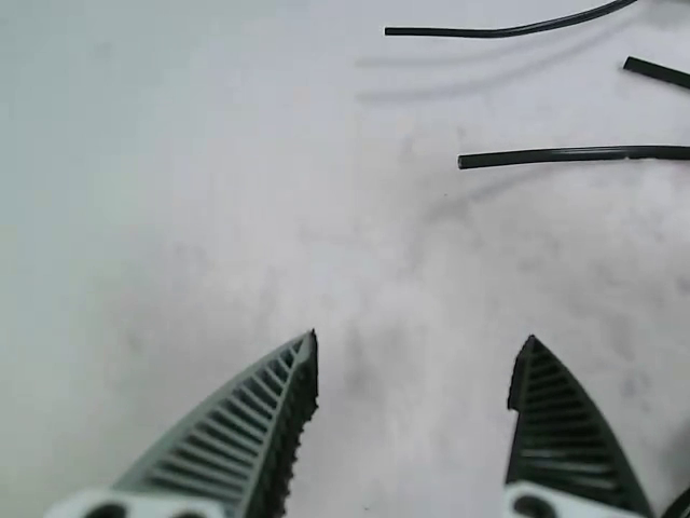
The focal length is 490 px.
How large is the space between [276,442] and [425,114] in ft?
0.455

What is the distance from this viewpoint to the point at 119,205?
20.3 cm

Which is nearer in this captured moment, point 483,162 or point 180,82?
point 483,162

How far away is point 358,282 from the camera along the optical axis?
6.84 inches

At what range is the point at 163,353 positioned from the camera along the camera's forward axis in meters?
0.179

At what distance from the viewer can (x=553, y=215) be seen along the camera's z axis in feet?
0.553

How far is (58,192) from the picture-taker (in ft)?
0.693

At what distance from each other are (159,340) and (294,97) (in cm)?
11.0

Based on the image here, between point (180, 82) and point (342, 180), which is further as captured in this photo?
point (180, 82)

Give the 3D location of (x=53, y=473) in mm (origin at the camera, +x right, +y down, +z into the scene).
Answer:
(-98, 77, 172)

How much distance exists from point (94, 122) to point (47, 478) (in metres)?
0.145

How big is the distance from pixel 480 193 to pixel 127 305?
138 millimetres

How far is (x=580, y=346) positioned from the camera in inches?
6.07

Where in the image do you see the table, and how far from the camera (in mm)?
(163, 163), 205 mm

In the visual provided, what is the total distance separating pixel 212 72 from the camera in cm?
21.5

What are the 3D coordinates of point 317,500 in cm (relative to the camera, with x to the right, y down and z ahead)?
(-0.5, 7.7, 15.4)

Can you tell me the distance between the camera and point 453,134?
18.5 centimetres
